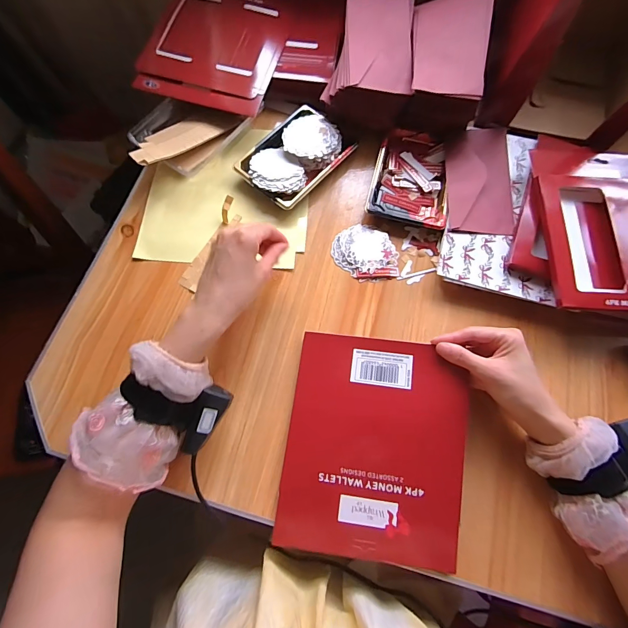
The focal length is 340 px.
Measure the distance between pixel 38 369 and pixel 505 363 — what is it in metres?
0.547

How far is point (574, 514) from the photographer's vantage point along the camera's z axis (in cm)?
33.8

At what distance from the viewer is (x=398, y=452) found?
0.381 meters

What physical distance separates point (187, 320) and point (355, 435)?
22.3cm

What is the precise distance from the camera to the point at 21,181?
0.590 m

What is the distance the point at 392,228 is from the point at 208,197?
0.273m

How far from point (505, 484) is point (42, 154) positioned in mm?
1346

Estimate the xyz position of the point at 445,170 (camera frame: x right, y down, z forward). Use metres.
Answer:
(0.193, -0.212, 0.504)

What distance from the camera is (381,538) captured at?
362 millimetres

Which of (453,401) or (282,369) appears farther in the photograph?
(282,369)

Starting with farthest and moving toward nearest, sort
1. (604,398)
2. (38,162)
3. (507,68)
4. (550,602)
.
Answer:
(38,162) → (507,68) → (604,398) → (550,602)

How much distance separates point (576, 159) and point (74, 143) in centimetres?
126.1

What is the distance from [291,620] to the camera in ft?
1.001

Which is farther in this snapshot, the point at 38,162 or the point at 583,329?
the point at 38,162

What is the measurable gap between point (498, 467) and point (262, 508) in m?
0.269

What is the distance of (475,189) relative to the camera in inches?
18.73

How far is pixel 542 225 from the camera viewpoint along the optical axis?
444 mm

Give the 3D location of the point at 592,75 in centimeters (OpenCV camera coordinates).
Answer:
(51.8, -44.5, 63.8)

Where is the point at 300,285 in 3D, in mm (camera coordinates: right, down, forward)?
(-18, -38, 467)

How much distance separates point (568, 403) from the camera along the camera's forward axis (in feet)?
1.367

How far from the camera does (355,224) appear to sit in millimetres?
498

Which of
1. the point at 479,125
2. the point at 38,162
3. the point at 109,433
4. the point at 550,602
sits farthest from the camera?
the point at 38,162
